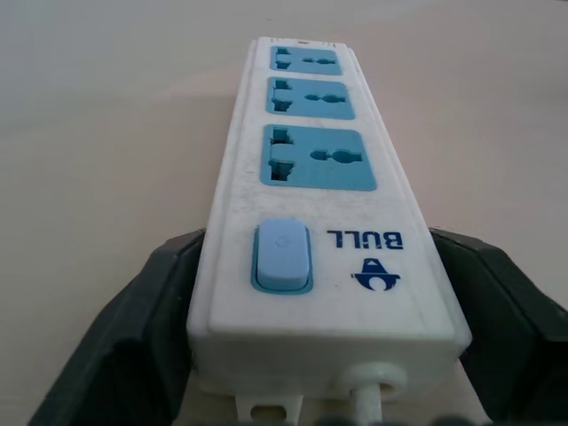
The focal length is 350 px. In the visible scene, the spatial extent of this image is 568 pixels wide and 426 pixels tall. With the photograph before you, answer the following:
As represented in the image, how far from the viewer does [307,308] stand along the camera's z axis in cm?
6.7

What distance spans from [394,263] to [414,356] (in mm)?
19

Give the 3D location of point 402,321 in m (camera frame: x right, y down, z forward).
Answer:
(0.023, 0.020, 0.066)

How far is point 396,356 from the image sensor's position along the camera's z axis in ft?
0.222

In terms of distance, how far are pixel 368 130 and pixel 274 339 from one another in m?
0.080

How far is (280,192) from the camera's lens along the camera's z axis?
0.290 ft

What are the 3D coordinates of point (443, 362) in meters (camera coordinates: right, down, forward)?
(0.032, 0.029, 0.069)

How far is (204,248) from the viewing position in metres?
0.077

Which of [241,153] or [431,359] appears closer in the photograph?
[431,359]

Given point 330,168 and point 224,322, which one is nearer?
point 224,322

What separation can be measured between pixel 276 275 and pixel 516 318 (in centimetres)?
4.3

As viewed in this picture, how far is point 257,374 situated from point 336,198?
0.045 m

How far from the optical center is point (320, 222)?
83 millimetres

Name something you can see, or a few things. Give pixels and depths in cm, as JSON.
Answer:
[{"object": "pale blue switch", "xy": [283, 257], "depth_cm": 7.1}]

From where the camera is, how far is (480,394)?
0.225 feet

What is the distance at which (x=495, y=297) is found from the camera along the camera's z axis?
6.6 centimetres

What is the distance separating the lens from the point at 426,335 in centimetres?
6.5
